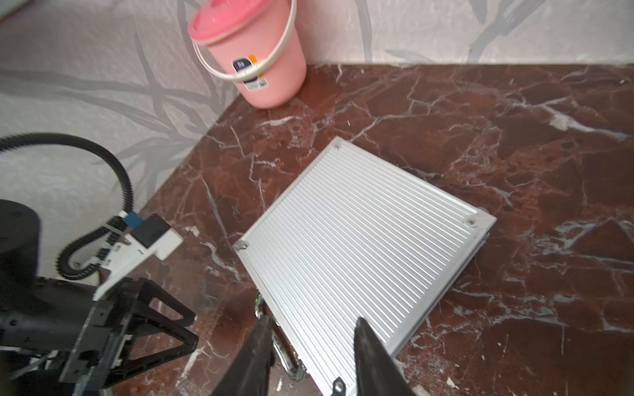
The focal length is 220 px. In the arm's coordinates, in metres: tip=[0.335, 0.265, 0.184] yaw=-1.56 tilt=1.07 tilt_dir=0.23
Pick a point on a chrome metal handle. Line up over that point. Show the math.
Chrome metal handle: pixel (296, 373)
Where the gripper would land: (374, 341)
Gap right in the picture ≈ -0.092 m
Gap up in the picture ≈ -0.029 m
Picture right, in the arm's axes = (cos(yaw), sin(yaw)) = (cos(-1.56), sin(-1.56)) = (0.011, -1.000)
Picture up, in the arm's axes = (-sin(yaw), cos(yaw)) = (1.000, 0.011)
Move = gap right · picture right + gap up · picture up = -0.092 · (0.011, -1.000) + (-0.029) · (1.000, 0.011) = (-0.030, 0.092) m
New position = tip + move = (0.335, 0.265) + (-0.030, 0.092) = (0.305, 0.357) m
Distance to move = √((-0.030)² + 0.092²) = 0.097 m
Lined up already (within 0.02 m)? 0.097 ≥ 0.02, so no
